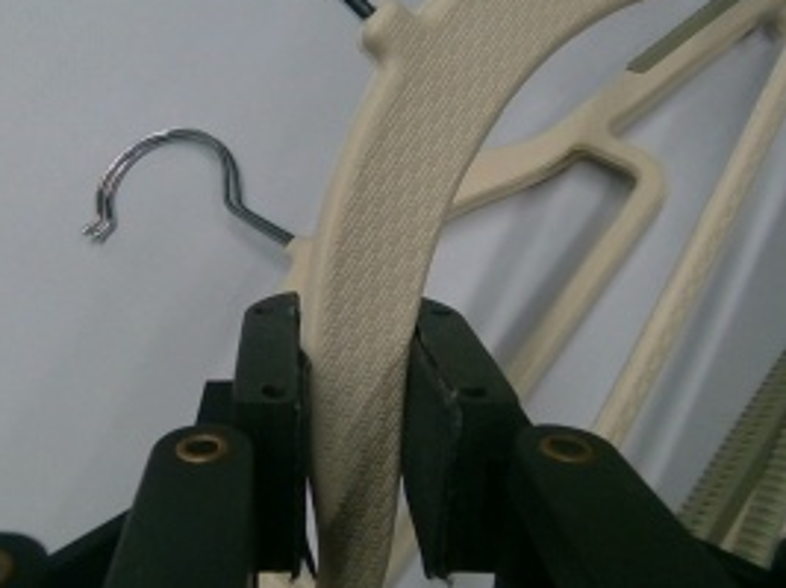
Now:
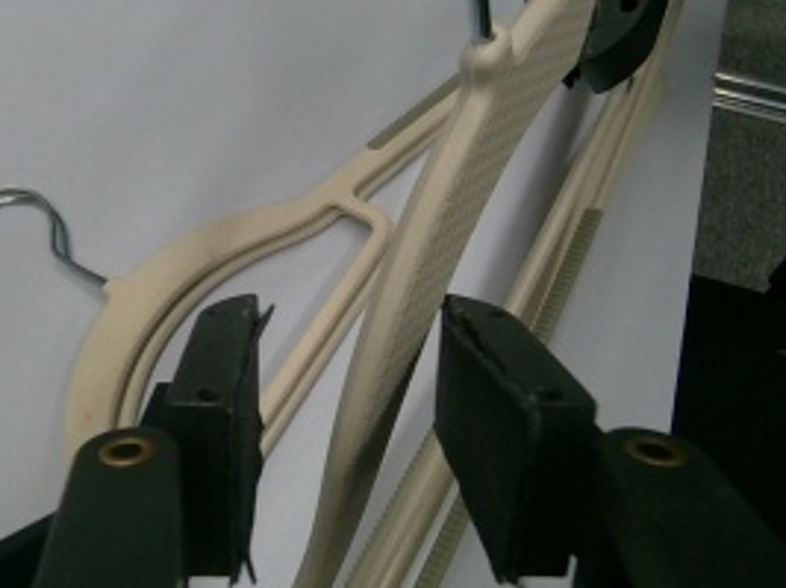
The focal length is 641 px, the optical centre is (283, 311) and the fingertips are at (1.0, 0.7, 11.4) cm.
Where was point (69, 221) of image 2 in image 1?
[245, 166]
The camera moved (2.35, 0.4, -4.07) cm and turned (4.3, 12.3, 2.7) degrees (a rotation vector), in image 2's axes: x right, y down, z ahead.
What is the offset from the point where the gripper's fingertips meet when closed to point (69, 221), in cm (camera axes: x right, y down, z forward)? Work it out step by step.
In image 1: (245, 166)
Lens distortion: small, but the parallax is too slight for a reliable depth
Estimated depth: about 24.8 cm
Right of the camera = (x - centre x) * depth / focal length = (69 - 283) * 24.8 / 641 = -8.3 cm
Down from the camera = (y - centre y) * depth / focal length = (221 - 311) * 24.8 / 641 = -3.5 cm
From the fingertips = (right, down, depth) - fingertips = (-8.3, -3.5, 24.8) - (1.0, 0.7, 11.4) = (-9.3, -4.2, 13.4) cm
Between the fingers? no
